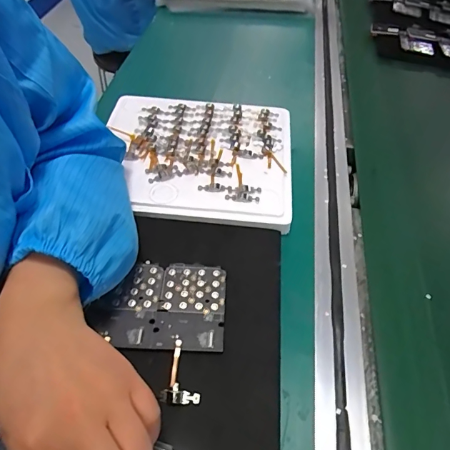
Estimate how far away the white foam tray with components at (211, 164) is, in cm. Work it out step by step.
Opposite edges: (107, 126), (290, 141)
Physical size ≈ 21.5 cm
Apparent size = √((290 - 107)² + (141 - 126)²) = 184 px
Focal length ≈ 400 px
Depth = focal length · physical size / apparent size = 400 · 21.5 / 184 = 46.7 cm
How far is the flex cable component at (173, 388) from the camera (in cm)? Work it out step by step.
Opposite edges: (180, 339), (161, 401)
Physical size ≈ 4.9 cm
Apparent size = √((180 - 161)² + (401 - 339)²) = 65 px
Depth = focal length · physical size / apparent size = 400 · 4.9 / 65 = 30.2 cm
